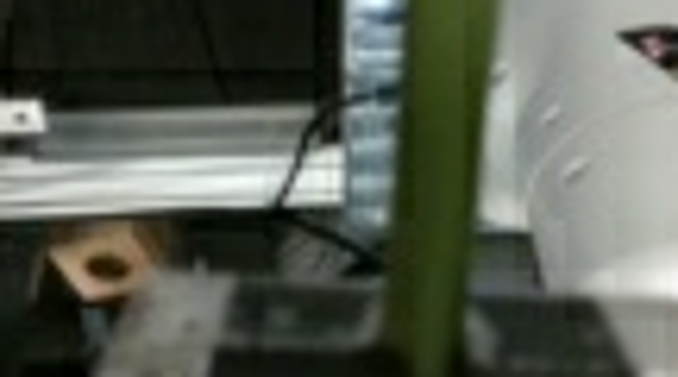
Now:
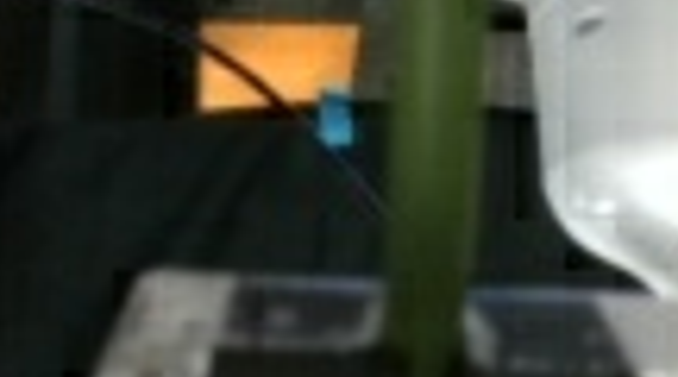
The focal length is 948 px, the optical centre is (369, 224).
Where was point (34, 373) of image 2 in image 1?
out of view
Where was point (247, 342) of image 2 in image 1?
on the gripper
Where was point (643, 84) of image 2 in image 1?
[635, 207]
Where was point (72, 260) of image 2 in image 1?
out of view
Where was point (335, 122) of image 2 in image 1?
out of view
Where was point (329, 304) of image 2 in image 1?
on the gripper
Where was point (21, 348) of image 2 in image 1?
out of view
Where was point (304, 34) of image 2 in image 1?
out of view
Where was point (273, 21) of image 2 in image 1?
out of view
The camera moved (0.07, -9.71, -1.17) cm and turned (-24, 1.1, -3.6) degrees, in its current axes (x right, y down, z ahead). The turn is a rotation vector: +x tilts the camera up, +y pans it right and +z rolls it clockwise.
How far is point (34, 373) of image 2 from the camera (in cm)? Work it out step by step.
Match in image 1: out of view, so can't triangulate
Depth by eye ≈ 106.3 cm
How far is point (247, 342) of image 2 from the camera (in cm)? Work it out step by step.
Match in image 1: it moves with the camera, so can't triangulate
Depth by eye ≈ 6.5 cm
